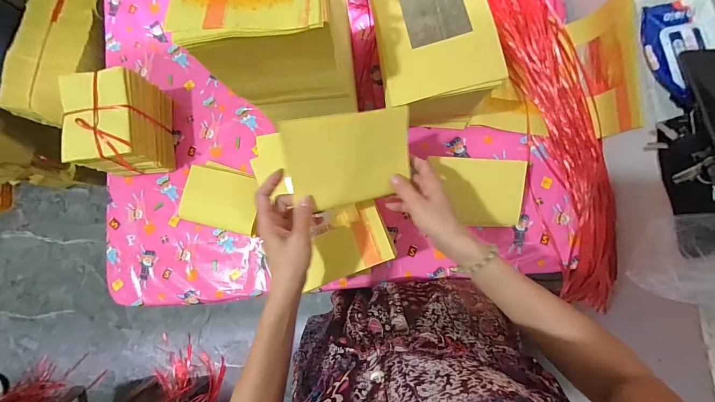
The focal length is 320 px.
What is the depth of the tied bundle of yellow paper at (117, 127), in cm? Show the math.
Edges: (62, 121), (172, 121)
True size ≈ 21.4 cm
Size in the image = 172 − 62 = 110 px
Depth = focal length × true size ÷ size in the image = 320 × 21.4 ÷ 110 = 62.3 cm
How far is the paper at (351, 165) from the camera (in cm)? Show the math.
Edges: (283, 157), (409, 157)
True size ≈ 15.9 cm
Size in the image = 409 − 283 = 126 px
Depth = focal length × true size ÷ size in the image = 320 × 15.9 ÷ 126 = 40.4 cm
